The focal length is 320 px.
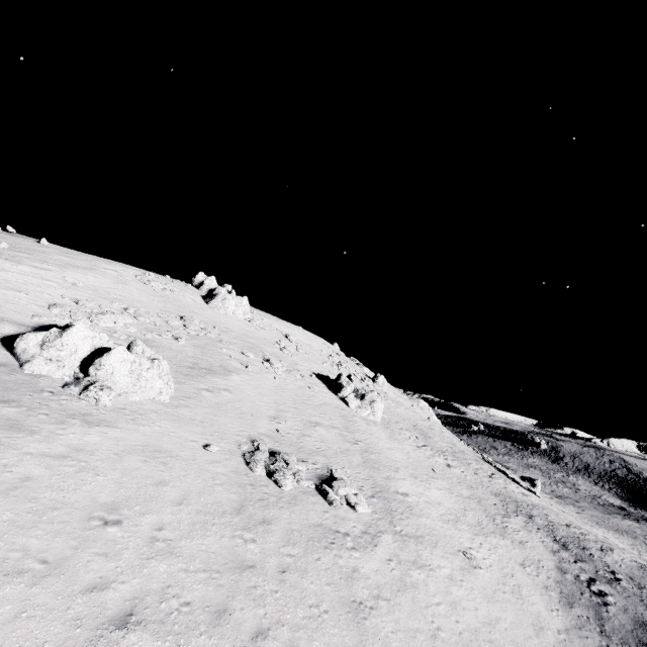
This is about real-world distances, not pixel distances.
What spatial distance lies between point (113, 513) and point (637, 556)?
125 ft

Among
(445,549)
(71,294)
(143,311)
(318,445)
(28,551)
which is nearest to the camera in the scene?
(28,551)

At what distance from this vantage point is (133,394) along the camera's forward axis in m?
16.2

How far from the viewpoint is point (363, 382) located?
5275 centimetres

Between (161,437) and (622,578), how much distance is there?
28433 mm

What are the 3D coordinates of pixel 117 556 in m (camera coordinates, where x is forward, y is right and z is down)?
(8.68, -5.52, 6.25)

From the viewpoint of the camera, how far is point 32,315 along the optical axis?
1967 centimetres

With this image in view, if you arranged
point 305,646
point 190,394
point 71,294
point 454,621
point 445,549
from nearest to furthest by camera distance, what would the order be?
point 305,646 < point 454,621 < point 445,549 < point 190,394 < point 71,294

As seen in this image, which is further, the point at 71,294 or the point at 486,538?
the point at 71,294

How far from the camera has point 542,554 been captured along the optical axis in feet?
67.5

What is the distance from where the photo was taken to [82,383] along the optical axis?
14961mm

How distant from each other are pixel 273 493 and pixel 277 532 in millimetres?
2241

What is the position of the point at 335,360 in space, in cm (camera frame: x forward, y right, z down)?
(5516, 198, 629)

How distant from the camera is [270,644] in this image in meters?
8.23

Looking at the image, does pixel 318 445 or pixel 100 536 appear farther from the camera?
pixel 318 445

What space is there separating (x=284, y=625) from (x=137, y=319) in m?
24.5

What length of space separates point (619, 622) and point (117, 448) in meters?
24.9

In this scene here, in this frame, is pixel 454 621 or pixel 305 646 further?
pixel 454 621

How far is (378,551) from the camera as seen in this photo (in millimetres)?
13992

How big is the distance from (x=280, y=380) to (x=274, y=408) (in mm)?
6883

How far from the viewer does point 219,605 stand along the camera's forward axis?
8617 mm

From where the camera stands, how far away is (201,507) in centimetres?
1170

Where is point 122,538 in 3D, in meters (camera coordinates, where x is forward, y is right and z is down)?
(9.23, -5.73, 6.13)
